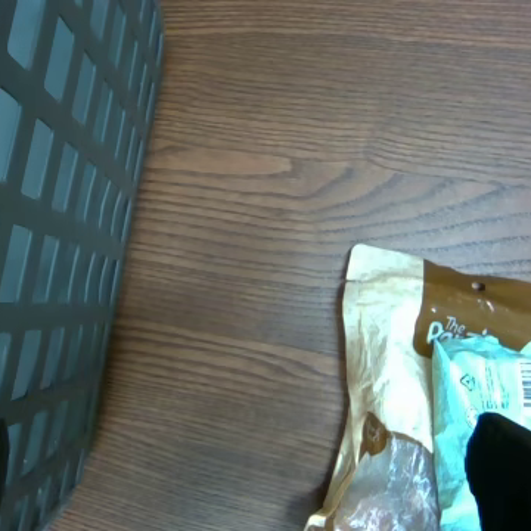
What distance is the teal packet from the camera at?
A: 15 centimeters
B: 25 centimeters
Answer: B
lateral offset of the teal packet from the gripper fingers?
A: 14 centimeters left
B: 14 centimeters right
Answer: B
